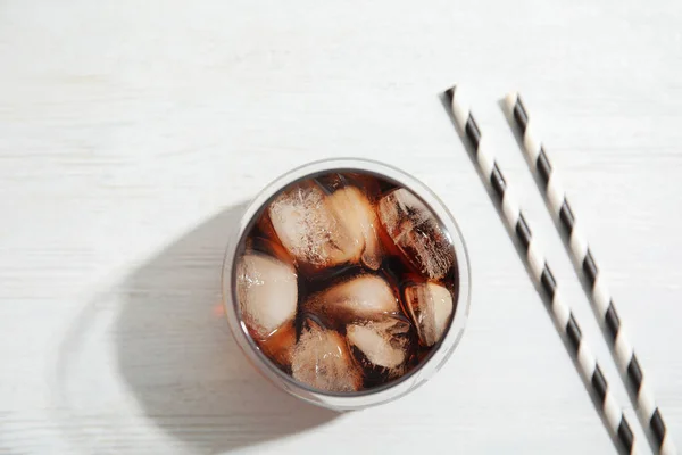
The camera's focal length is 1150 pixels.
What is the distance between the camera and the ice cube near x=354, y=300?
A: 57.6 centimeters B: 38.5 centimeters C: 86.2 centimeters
B
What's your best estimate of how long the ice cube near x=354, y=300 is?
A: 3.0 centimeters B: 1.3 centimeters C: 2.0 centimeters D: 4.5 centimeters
A
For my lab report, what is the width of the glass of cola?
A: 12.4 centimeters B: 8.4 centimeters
B
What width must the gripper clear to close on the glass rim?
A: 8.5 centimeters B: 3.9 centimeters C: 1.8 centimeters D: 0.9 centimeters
A
